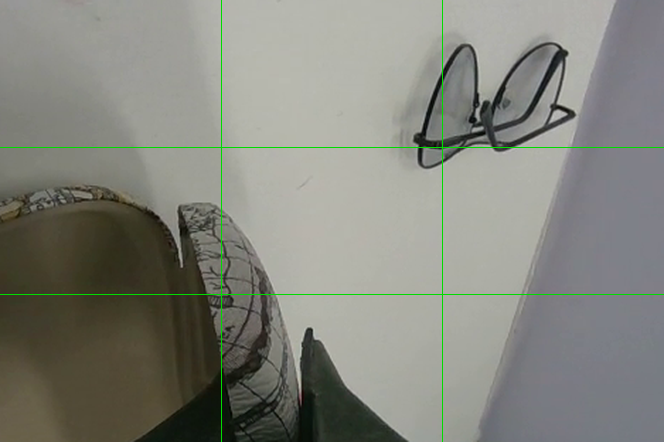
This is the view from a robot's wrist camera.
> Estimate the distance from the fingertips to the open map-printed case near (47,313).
The fingertips are 58 mm from the open map-printed case near (47,313).
